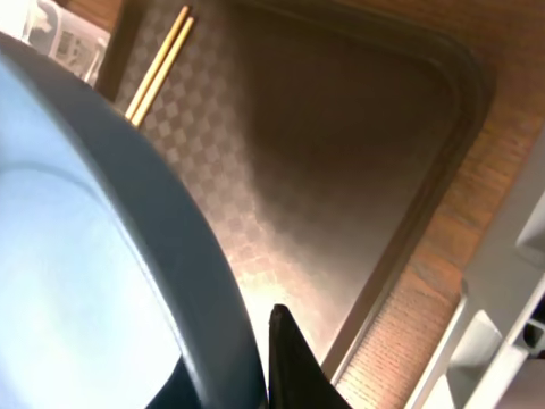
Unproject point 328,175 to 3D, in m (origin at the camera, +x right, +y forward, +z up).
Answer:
(0.040, 0.270, 0.021)

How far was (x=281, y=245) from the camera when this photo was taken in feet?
0.940

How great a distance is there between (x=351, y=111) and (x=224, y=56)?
0.374 feet

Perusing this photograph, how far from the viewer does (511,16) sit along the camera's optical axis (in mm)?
229

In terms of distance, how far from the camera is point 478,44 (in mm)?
235

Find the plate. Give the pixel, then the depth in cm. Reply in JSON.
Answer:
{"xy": [40, 261], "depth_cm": 11.7}

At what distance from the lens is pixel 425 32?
0.799ft

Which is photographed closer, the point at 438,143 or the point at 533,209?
the point at 533,209

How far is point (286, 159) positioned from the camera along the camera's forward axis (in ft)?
0.922

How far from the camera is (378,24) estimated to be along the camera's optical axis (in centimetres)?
25.3

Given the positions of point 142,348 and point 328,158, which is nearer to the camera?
point 142,348

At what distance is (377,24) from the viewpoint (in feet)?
0.833

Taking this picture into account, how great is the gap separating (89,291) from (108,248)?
19mm

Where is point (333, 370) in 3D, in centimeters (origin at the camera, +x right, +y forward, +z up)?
(4.4, 27.4, -12.3)

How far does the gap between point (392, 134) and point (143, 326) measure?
20.8 cm

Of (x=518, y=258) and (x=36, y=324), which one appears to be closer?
(x=36, y=324)

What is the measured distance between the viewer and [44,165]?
0.351ft

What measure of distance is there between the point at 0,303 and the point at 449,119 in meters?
0.257
